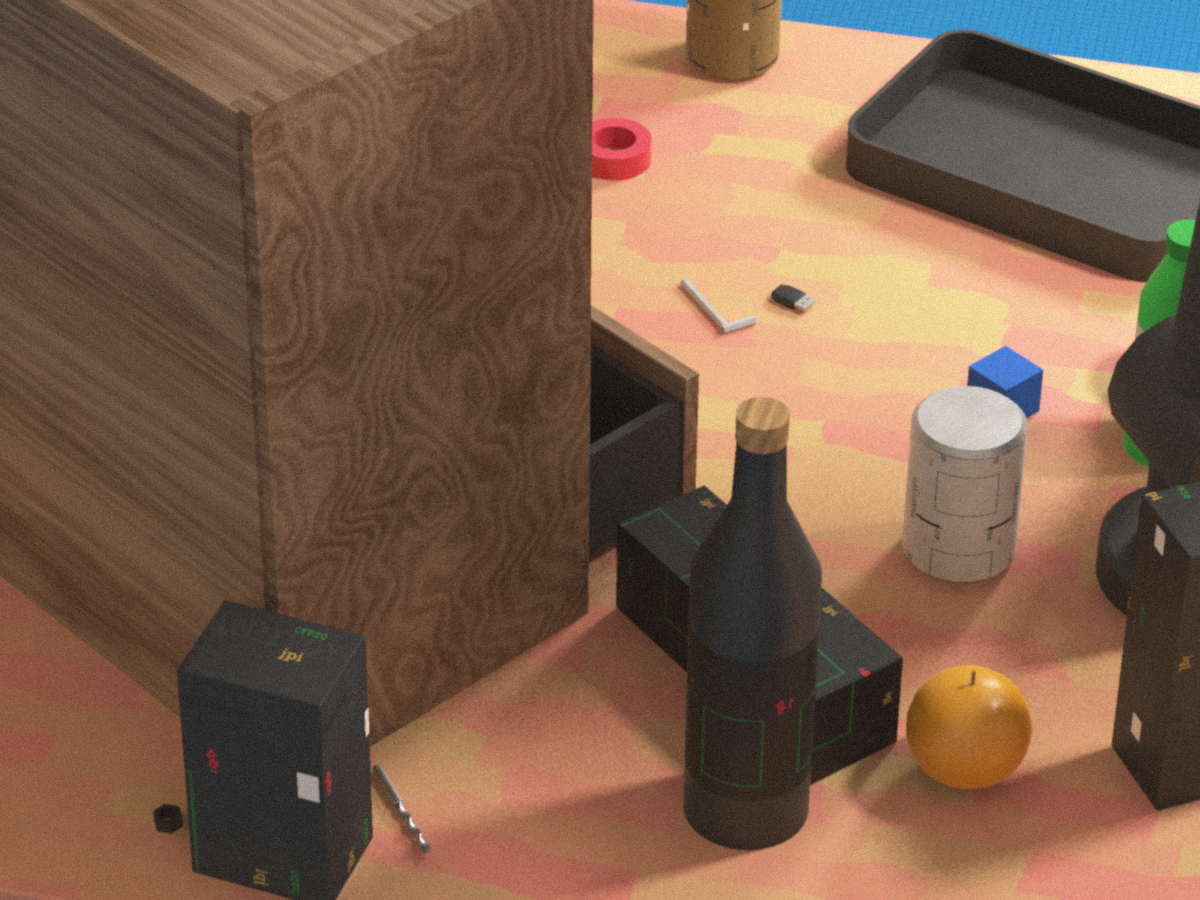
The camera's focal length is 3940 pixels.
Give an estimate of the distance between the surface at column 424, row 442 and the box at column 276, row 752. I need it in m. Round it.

0.2 m

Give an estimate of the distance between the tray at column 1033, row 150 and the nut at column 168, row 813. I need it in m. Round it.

0.9 m

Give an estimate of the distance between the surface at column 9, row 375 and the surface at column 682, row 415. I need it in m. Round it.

0.4 m

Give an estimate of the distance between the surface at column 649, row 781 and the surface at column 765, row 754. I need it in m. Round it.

0.1 m

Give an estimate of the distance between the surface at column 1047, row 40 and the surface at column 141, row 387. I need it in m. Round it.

2.4 m

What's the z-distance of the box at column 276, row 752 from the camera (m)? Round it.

2.2 m

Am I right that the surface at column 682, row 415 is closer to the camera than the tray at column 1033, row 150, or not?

yes

